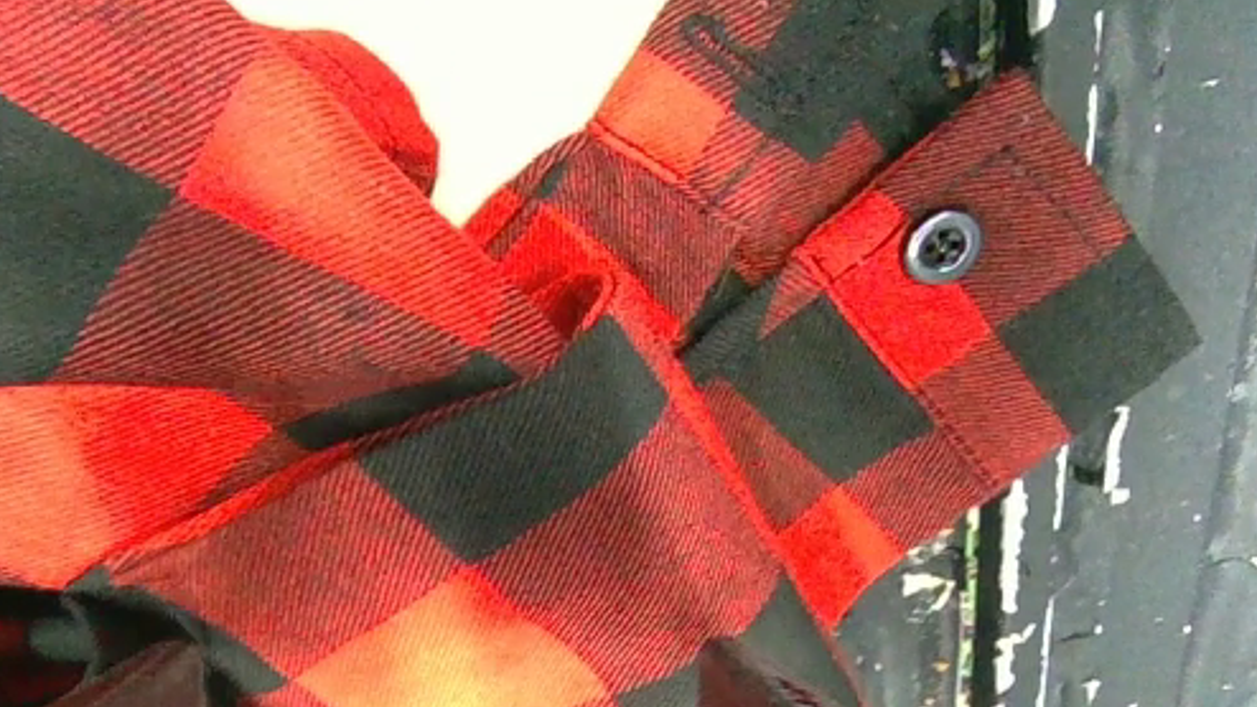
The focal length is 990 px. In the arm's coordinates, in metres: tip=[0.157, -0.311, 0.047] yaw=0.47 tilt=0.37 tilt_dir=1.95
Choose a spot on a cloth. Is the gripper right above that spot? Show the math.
Cloth: at (97, 362)
Spot straight below the gripper: (449, 640)
Gap right in the image ~ -0.040 m
Gap up in the image ~ 0.052 m
Image right, in the arm's axes = (cos(yaw), sin(yaw)) = (cos(0.47), sin(0.47)) = (0.892, 0.453)
Image up, in the arm's axes = (-sin(yaw), cos(yaw)) = (-0.453, 0.892)
Move = gap right * image right + gap up * image up = -0.040 * (0.892, 0.453) + 0.052 * (-0.453, 0.892) = (-0.059, 0.028) m
Target = tip + move = (0.157, -0.311) + (-0.059, 0.028) = (0.098, -0.283) m
Distance to move = sqrt((-0.059)**2 + 0.028**2) = 0.065 m
Lined up (within 0.02 m)? 0.065 >= 0.02, so no
